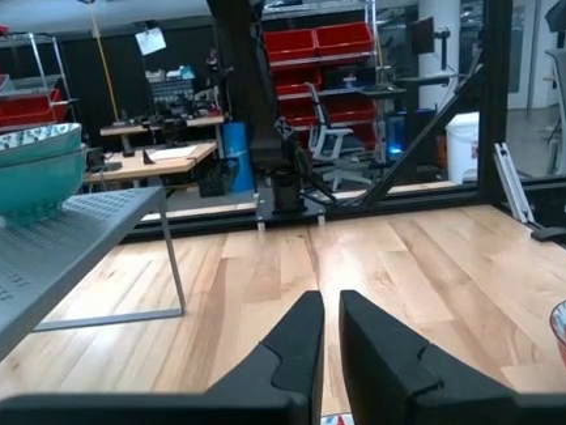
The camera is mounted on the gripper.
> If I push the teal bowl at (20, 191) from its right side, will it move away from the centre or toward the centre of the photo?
away from the centre
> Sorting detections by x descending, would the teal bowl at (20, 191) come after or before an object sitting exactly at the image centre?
after
